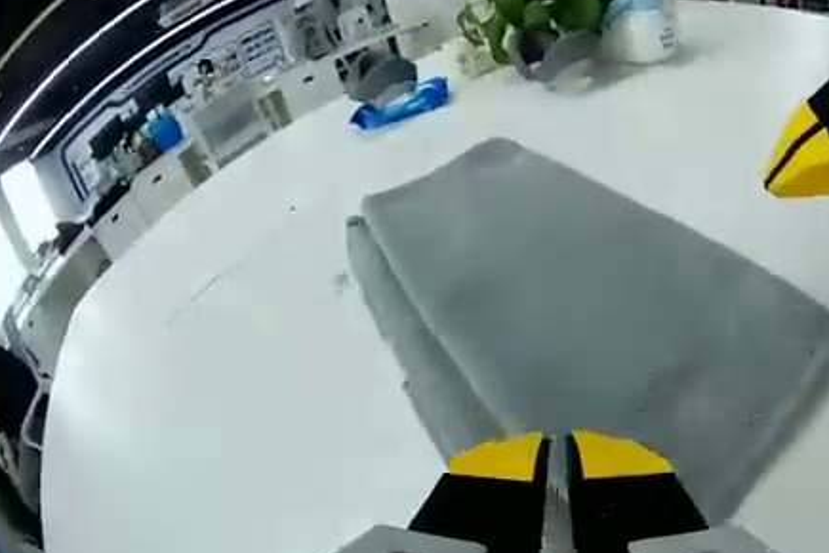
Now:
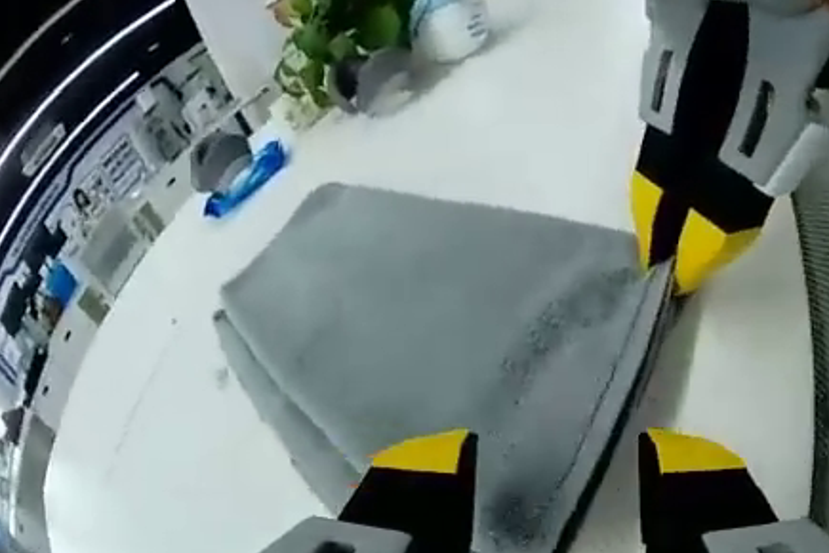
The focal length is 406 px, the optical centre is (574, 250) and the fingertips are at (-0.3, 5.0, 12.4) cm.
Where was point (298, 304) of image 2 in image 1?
[452, 242]
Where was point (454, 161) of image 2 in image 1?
[634, 161]
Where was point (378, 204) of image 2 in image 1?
[554, 177]
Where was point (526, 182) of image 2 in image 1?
[701, 205]
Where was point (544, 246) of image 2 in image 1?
[722, 278]
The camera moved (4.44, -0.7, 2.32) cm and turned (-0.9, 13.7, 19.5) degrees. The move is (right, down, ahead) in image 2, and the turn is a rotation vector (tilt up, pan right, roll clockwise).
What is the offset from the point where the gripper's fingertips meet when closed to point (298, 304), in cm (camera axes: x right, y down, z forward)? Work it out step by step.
In image 1: (452, 242)
Lens distortion: too large to triangulate
Estimated depth ≈ 22.6 cm
Right of the camera ≈ -18.7 cm
Down from the camera ≈ 3.6 cm
Offset = (right, down, depth) - fingertips = (-18.7, 3.6, 22.6) - (-0.3, 5.0, 12.4) = (-18.4, -1.4, 10.2) cm
Would the fingertips close on that exact spot? no
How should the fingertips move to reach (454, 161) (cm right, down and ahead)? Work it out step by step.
In image 1: (634, 161)
Lens distortion: too large to triangulate
Estimated depth ≈ 33.8 cm
Right of the camera ≈ -10.5 cm
Down from the camera ≈ -7.8 cm
Offset = (right, down, depth) - fingertips = (-10.5, -7.8, 33.8) - (-0.3, 5.0, 12.4) = (-10.2, -12.8, 21.4) cm
Would the fingertips close on that exact spot? no
